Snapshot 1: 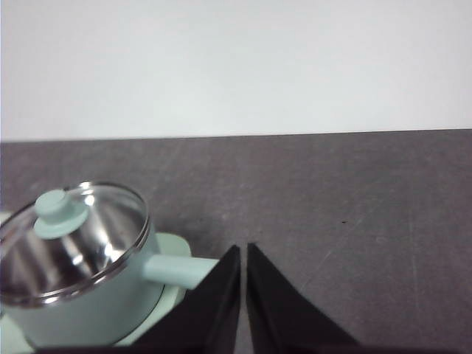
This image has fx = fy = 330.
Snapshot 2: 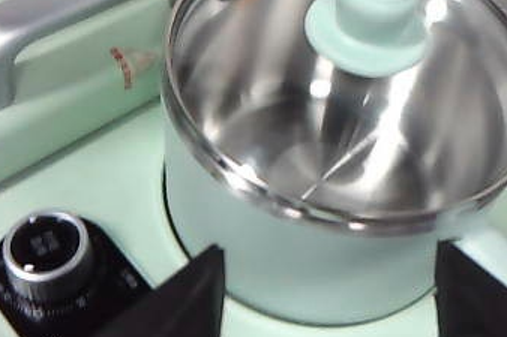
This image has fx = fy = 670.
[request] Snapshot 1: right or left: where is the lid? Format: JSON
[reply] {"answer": "left"}
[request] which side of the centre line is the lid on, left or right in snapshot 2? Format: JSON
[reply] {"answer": "right"}
